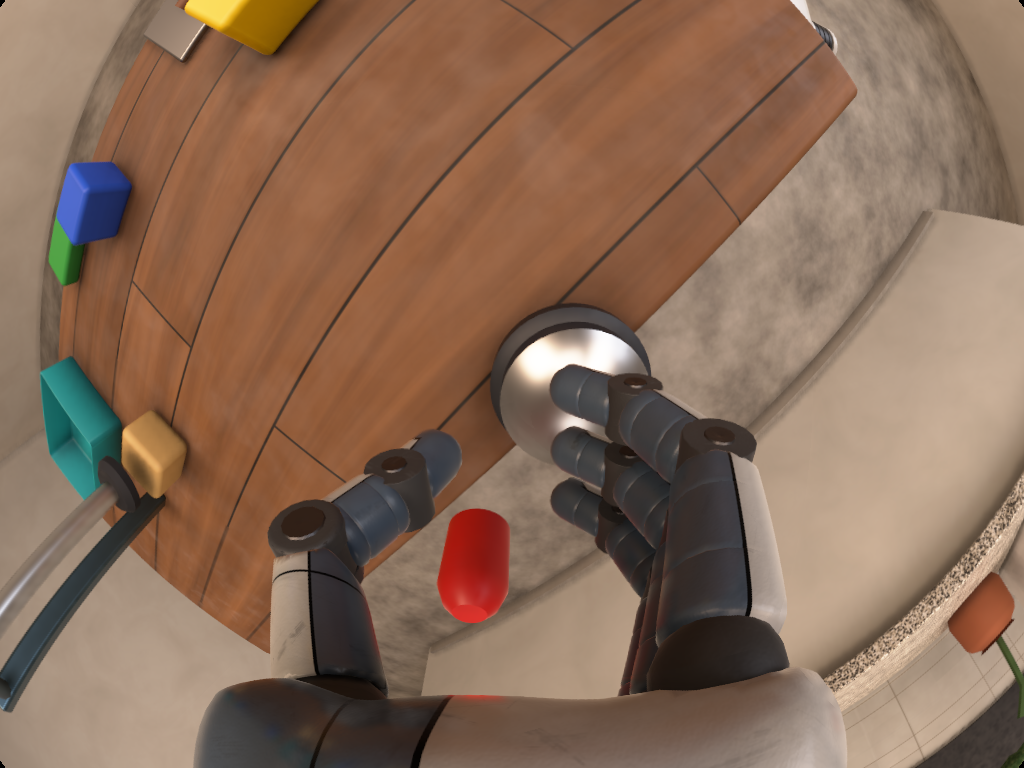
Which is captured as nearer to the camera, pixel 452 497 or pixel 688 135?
pixel 688 135

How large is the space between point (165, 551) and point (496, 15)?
71.0 centimetres

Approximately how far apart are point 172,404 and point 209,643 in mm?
2957

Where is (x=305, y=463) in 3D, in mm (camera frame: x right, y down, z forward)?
(-167, 64, 274)

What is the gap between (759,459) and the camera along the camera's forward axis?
1.10 meters

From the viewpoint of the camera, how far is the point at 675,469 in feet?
0.26

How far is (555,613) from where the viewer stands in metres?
1.38

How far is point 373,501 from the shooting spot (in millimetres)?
96

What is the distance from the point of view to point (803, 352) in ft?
3.61

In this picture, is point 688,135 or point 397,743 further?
point 688,135

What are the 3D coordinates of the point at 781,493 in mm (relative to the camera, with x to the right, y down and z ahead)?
(832, 338, 947)

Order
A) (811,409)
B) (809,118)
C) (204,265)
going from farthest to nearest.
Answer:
(811,409)
(204,265)
(809,118)

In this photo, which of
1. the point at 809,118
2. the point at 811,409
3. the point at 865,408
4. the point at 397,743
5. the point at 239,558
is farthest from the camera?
the point at 811,409

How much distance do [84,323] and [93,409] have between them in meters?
0.10

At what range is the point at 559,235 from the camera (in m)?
0.21

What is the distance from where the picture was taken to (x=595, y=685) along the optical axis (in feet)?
3.18

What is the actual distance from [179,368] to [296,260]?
0.17 meters

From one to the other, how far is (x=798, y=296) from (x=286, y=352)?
4.601ft

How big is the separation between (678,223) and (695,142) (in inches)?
2.12

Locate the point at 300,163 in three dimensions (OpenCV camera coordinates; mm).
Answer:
(-132, -138, 186)

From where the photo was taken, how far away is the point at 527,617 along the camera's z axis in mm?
1480

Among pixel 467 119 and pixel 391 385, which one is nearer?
pixel 467 119

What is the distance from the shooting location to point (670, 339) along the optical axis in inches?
43.33
